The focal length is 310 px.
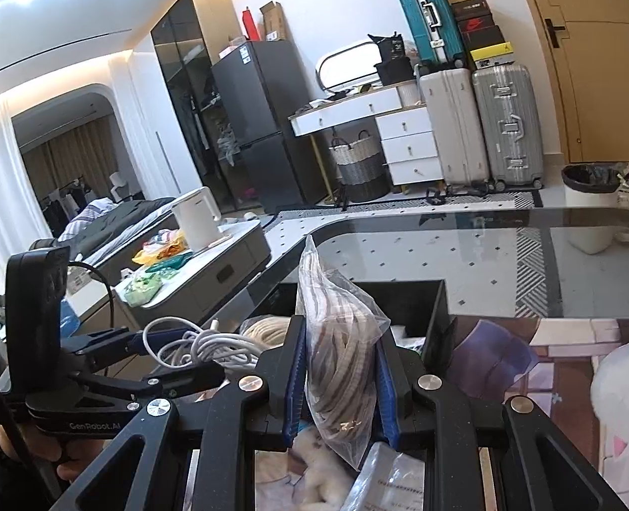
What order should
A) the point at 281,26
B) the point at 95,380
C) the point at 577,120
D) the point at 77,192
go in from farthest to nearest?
the point at 77,192, the point at 281,26, the point at 577,120, the point at 95,380

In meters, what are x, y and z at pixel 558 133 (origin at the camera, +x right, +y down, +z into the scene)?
(1.658, -0.845, 1.491)

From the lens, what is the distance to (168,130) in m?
2.894

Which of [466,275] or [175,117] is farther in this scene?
[175,117]

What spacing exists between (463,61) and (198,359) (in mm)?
1856

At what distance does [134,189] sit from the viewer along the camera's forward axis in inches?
145.99

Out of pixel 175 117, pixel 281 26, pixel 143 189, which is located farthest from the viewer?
pixel 143 189

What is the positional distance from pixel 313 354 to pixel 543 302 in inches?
11.33

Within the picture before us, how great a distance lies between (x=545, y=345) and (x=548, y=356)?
0.014 meters

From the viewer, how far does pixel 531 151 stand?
130.3 cm

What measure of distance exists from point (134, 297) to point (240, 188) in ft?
7.002

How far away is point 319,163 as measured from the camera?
234.2 centimetres

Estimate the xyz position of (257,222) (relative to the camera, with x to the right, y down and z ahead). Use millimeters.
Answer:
(-228, -128, 1205)

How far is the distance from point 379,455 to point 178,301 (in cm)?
87.3

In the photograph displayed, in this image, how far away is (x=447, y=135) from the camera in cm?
156.1

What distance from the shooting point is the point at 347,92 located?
73.09 inches

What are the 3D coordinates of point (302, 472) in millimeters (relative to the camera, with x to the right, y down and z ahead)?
(-13, 167, 194)

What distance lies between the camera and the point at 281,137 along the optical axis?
2156 millimetres

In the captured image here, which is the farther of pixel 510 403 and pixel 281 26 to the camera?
pixel 281 26

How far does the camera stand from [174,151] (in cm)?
301.4

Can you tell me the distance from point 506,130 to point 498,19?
2.935ft

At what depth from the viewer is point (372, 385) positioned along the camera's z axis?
0.343ft

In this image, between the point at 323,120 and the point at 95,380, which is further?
the point at 323,120
